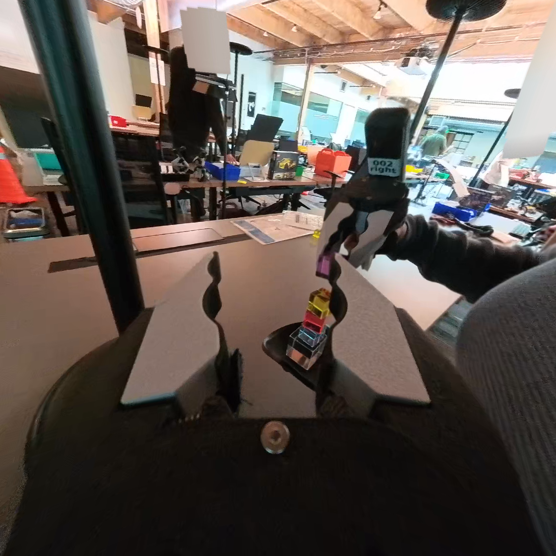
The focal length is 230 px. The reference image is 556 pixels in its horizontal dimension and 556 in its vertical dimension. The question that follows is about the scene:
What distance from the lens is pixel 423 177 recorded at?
4554 millimetres

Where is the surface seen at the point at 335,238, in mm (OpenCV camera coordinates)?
(68, -47, 277)

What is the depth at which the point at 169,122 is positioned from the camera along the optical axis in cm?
222.0

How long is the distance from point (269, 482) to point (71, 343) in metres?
0.479

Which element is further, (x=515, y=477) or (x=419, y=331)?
(x=419, y=331)

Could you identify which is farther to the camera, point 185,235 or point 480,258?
point 185,235

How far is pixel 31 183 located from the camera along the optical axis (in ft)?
4.328

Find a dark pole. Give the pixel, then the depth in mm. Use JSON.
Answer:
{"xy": [84, 150], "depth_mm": 151}

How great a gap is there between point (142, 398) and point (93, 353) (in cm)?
37.1

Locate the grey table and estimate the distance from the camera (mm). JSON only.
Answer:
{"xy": [264, 279], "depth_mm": 621}

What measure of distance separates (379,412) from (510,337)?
0.266 metres

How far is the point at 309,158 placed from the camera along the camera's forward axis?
10.112ft

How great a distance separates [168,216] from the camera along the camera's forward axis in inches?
56.94

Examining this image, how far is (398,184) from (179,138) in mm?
2602

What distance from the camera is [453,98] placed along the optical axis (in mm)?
4957

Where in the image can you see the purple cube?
(325,266)

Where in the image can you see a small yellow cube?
(316, 233)

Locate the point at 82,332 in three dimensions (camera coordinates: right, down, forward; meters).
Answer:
(-0.336, 0.093, 0.401)

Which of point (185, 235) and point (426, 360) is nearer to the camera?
point (426, 360)

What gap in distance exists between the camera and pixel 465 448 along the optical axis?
0.052 meters

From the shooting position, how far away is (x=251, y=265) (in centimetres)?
66.9
